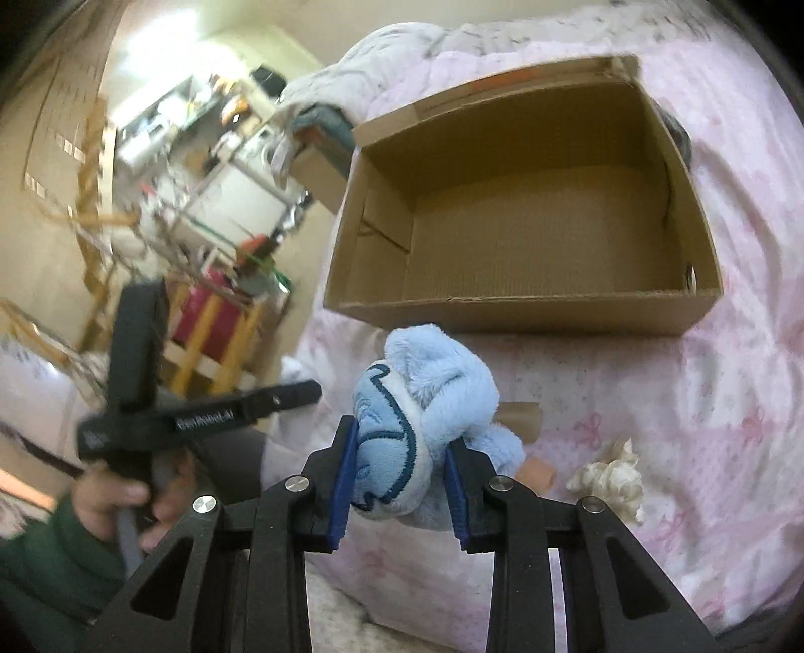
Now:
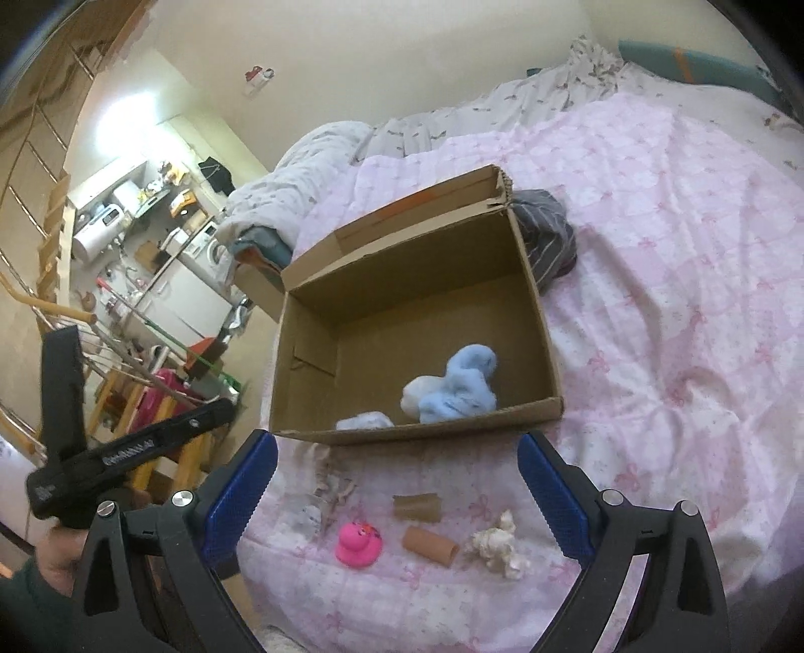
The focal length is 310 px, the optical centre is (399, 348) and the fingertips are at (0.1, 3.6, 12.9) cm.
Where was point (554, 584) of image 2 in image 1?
[658, 547]
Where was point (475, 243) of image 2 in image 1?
[591, 115]
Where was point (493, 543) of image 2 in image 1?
[616, 480]
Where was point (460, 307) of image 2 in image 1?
[568, 185]
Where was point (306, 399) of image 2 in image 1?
[373, 271]
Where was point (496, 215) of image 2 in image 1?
[620, 85]
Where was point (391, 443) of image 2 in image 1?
[478, 333]
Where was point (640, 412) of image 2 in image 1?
[760, 351]
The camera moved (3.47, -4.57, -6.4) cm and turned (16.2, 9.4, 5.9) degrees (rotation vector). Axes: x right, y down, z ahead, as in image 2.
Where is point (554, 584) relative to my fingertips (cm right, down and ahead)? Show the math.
In image 1: (658, 547)
Lens distortion: too large to triangulate
Estimated depth ≈ 15.7 cm
Right of the camera ≈ 11.4 cm
Down from the camera ≈ 17.5 cm
Offset = (right, down, depth) - fingertips = (11.4, 17.5, 15.7) - (0.1, 3.6, 12.9) = (11.3, 13.9, 2.8) cm
Is that point where the fingertips would close? no
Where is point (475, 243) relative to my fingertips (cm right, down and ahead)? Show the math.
In image 1: (591, 115)
Lens distortion: too large to triangulate
Estimated depth ≈ 29.6 cm
Right of the camera ≈ 7.7 cm
Down from the camera ≈ -10.6 cm
Offset = (right, down, depth) - fingertips = (7.7, -10.6, 29.6) - (0.1, 3.6, 12.9) = (7.6, -14.2, 16.7) cm
Is that point where the fingertips would close? no
